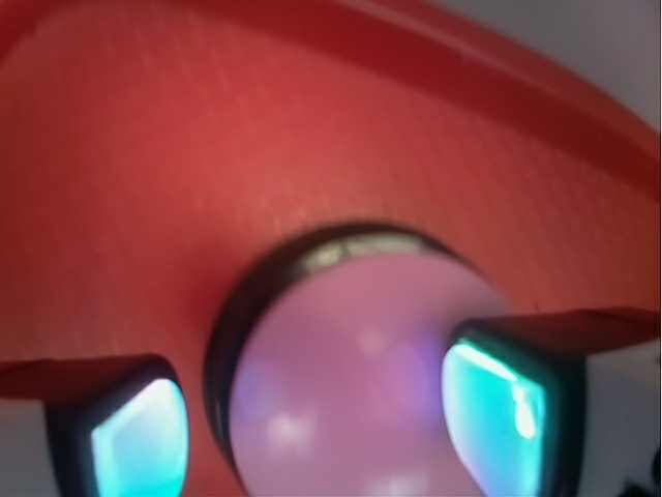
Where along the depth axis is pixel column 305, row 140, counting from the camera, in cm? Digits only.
9.9
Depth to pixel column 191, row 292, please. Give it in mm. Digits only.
96
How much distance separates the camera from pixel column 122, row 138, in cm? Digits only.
9.2
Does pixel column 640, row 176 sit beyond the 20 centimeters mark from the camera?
no
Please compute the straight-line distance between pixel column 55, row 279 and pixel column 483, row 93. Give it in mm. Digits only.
140
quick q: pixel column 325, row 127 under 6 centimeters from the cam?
no
